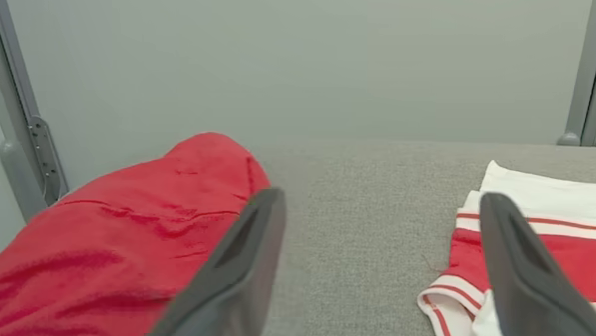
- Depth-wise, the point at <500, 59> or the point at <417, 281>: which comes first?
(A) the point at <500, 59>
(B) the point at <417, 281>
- B
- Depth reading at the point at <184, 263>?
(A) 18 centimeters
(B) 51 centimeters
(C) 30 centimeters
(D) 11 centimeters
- C
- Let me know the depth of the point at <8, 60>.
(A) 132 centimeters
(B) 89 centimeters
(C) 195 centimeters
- B
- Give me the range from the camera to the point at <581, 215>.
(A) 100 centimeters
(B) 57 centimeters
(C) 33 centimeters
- C
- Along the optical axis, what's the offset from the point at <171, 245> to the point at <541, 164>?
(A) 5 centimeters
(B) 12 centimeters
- B
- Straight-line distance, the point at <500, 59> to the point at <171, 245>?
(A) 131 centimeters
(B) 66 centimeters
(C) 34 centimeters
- B
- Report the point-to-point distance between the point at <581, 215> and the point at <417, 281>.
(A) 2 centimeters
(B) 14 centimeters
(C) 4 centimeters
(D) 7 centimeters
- B
